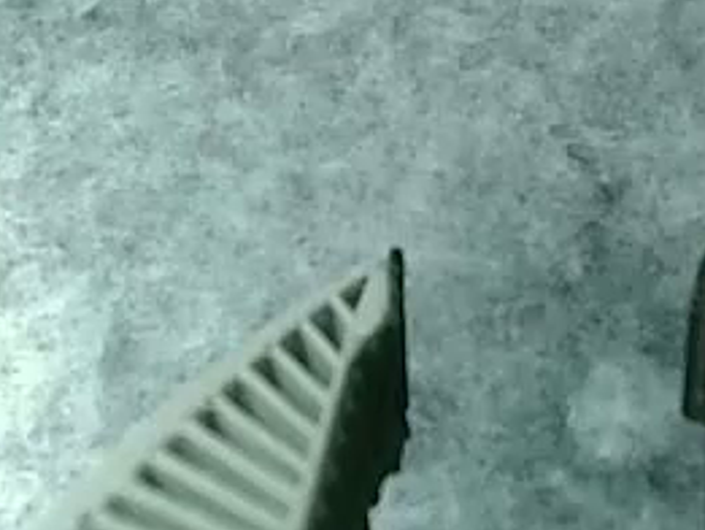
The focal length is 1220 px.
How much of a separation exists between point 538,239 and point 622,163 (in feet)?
0.044

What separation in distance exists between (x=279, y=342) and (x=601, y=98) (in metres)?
0.051

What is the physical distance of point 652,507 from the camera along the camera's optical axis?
135 millimetres

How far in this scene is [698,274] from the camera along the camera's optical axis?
13.6cm

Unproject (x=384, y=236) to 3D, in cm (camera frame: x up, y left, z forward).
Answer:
(0.3, -0.4, 14.5)

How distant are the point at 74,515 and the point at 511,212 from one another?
0.063 meters

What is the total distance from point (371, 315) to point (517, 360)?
27 millimetres

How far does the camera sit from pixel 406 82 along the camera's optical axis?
14.7cm

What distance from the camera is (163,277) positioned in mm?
150

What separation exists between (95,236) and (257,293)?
2.1 centimetres

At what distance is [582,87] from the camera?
0.467 ft

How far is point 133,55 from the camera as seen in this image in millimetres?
154

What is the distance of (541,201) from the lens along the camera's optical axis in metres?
0.142

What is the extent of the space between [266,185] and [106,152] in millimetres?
20

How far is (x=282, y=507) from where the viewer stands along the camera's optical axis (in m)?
0.099

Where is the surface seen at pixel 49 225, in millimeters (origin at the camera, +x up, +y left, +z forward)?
(5, 36, 154)

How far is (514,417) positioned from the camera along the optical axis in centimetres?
13.9

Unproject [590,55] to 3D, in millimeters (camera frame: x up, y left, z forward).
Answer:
(25, -28, 142)
